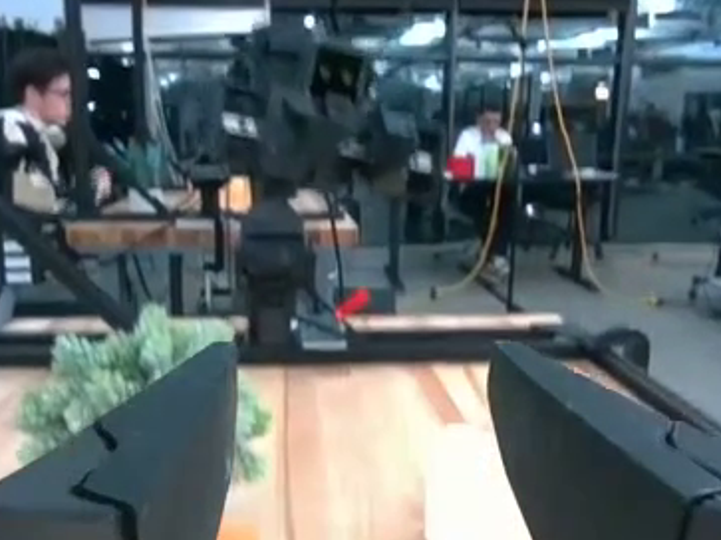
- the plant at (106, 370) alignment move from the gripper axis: left by 5.0 in, down by 4.8 in
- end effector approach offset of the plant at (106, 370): 8.6 in
